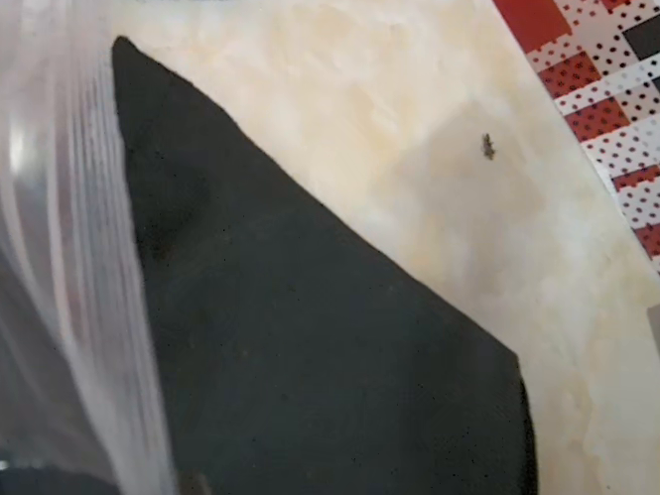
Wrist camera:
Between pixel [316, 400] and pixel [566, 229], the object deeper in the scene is pixel [566, 229].
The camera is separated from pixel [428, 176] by 300 millimeters.
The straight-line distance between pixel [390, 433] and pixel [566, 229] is 174 millimeters.
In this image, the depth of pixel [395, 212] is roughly 279 millimeters.
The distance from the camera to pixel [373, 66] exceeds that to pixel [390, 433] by 70 millimeters.
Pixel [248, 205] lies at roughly 203 millimeters from the camera.
